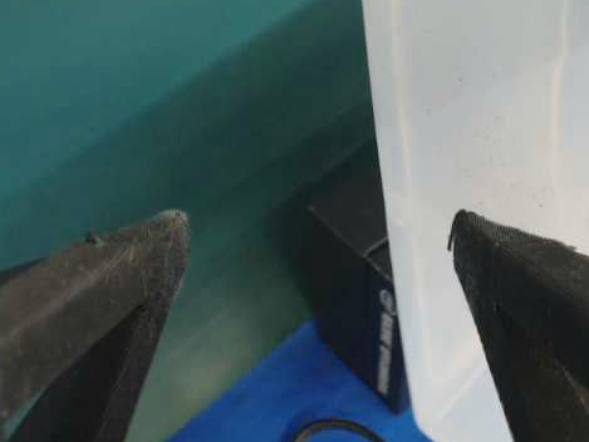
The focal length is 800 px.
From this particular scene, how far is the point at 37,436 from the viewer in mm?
128

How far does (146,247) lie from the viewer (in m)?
0.14

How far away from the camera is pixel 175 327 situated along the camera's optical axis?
1.122 feet

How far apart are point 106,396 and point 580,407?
7.7 cm

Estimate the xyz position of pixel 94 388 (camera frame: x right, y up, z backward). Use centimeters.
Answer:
(-3.3, -2.8, -13.4)

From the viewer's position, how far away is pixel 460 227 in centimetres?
16.6

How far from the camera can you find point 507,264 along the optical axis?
5.25 inches

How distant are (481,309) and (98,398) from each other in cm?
7.1

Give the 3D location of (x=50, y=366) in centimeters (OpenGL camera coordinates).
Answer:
(-3.1, -1.9, -10.4)

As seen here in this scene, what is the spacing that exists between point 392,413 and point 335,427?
0.084 ft

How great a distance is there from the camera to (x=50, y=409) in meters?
0.13

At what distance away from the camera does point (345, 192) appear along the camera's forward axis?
27.4cm

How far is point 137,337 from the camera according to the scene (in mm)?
142

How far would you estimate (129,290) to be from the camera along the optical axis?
132 mm

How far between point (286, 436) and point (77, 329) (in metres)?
0.23

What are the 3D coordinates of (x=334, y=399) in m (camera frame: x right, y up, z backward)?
(0.017, -0.075, -0.336)
